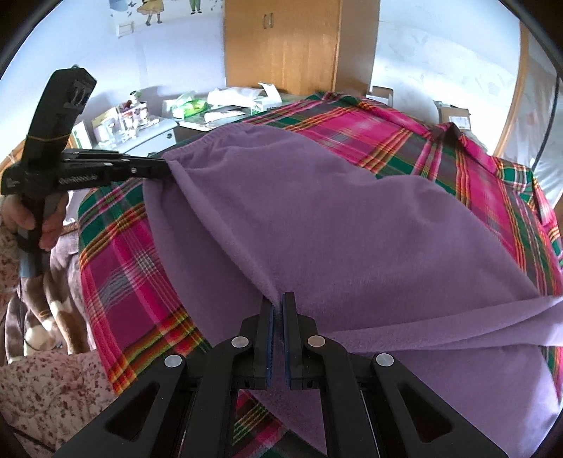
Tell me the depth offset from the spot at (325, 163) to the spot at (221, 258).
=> -4.4 cm
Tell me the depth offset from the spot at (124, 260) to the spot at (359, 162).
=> 10.4 cm
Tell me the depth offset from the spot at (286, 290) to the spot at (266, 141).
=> 8.9 cm
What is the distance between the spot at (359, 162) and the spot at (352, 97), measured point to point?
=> 32.2 cm
